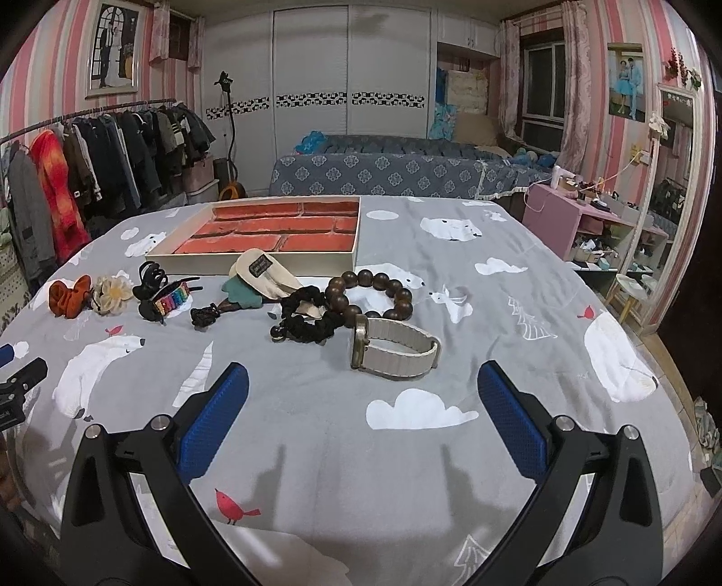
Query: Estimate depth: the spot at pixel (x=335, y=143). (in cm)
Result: 282 centimeters
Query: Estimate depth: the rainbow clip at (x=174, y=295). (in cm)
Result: 28 centimeters
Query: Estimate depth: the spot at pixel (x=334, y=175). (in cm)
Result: 150 centimeters
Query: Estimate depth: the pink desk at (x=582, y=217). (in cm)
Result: 126 centimeters
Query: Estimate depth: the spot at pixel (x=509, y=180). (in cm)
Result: 154 centimeters
